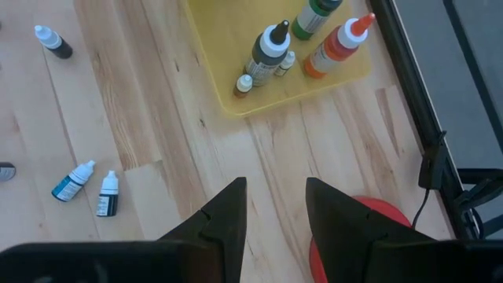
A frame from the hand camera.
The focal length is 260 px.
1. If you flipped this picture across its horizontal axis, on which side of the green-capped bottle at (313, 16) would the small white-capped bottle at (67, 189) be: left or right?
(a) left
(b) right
a
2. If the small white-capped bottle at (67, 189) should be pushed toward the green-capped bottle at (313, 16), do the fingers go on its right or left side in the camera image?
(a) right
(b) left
b
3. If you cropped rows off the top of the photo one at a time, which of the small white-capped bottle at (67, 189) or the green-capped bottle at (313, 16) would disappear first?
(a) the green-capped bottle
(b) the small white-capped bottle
a
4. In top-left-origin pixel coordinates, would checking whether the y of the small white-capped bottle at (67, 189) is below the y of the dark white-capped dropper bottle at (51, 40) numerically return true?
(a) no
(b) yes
a
